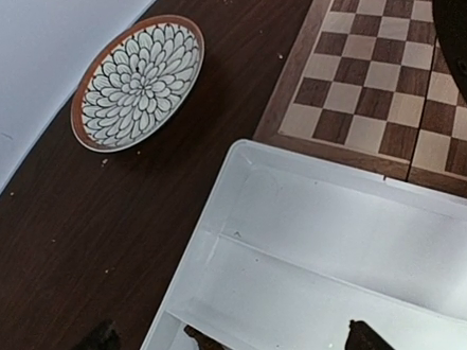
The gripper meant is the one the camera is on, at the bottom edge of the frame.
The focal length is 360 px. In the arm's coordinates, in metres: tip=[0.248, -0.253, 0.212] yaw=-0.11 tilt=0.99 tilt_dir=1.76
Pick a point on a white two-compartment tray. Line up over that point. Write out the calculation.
White two-compartment tray: at (306, 246)
Spot straight below the gripper: (331, 335)
Gap right in the picture ≈ -0.016 m
Gap up in the picture ≈ 0.076 m
Picture right, in the arm's axes = (cos(yaw), sin(yaw)) = (cos(-0.11), sin(-0.11)) = (0.994, -0.110)
Picture up, in the arm's axes = (-sin(yaw), cos(yaw)) = (0.110, 0.994)
Move = gap right × picture right + gap up × picture up = -0.016 × (0.994, -0.110) + 0.076 × (0.110, 0.994) = (-0.008, 0.077) m
New position = tip + move = (0.248, -0.253) + (-0.008, 0.077) = (0.240, -0.176) m
Distance to move = √((-0.008)² + 0.077²) = 0.077 m
Lined up before moving (within 0.02 m)? 0.077 ≥ 0.02, so no
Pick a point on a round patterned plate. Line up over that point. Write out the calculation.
Round patterned plate: at (141, 77)
Spot straight below the gripper: (331, 335)
Gap right in the picture ≈ -0.213 m
Gap up in the picture ≈ 0.315 m
Picture right, in the arm's axes = (cos(yaw), sin(yaw)) = (cos(-0.11), sin(-0.11)) = (0.994, -0.110)
Picture up, in the arm's axes = (-sin(yaw), cos(yaw)) = (0.110, 0.994)
Move = gap right × picture right + gap up × picture up = -0.213 × (0.994, -0.110) + 0.315 × (0.110, 0.994) = (-0.177, 0.337) m
New position = tip + move = (0.248, -0.253) + (-0.177, 0.337) = (0.071, 0.084) m
Distance to move = √((-0.177)² + 0.337²) = 0.381 m
Lined up before moving (within 0.02 m)? 0.381 ≥ 0.02, so no
